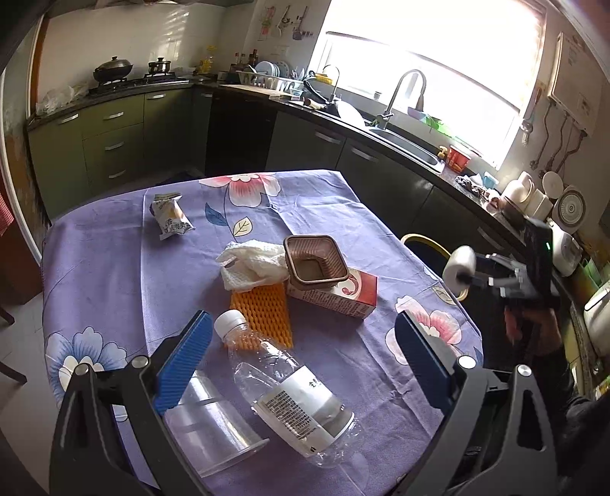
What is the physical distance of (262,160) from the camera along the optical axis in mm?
1226

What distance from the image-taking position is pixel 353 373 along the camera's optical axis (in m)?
0.241

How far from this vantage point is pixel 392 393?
0.747ft

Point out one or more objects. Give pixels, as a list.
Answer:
- clear bottle [294, 393]

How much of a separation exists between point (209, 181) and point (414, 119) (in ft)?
4.176

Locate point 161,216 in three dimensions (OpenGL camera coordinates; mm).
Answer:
(-208, 50, -299)

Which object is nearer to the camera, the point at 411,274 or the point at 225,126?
the point at 411,274

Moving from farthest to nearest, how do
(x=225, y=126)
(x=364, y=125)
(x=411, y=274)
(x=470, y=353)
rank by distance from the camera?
(x=225, y=126)
(x=364, y=125)
(x=411, y=274)
(x=470, y=353)

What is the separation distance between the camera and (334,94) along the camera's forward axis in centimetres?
119.4

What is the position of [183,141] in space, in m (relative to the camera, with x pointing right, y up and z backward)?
(-0.937, 0.850, -1.531)

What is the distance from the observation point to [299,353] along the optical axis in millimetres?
246

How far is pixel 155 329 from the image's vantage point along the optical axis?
0.212 meters

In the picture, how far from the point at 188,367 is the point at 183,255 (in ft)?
0.822

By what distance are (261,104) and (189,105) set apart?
76.6 centimetres

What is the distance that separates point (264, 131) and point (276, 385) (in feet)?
3.993

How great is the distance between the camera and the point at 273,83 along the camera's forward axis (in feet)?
3.929

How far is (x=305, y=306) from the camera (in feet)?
0.968

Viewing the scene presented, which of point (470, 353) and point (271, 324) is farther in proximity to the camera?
point (470, 353)
